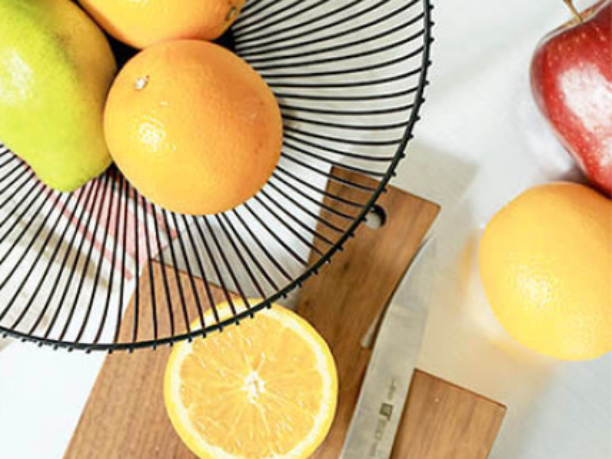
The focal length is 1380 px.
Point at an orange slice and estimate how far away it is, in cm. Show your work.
Location: (253, 393)
Edges: (173, 425), (332, 362)
Span in pixels = √((332 - 173)² + (425 - 362)²) = 171 px
Physical span ≈ 7.7 cm
Distance from the camera = focal length · physical span / span in pixels = 1380 · 7.7 / 171 = 62.1 cm
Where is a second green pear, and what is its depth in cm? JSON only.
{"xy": [35, 76], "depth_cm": 56.6}
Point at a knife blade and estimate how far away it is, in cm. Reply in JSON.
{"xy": [379, 406], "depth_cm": 63.6}
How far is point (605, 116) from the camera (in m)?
0.649
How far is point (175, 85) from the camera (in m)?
0.553
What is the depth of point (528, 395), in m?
0.682
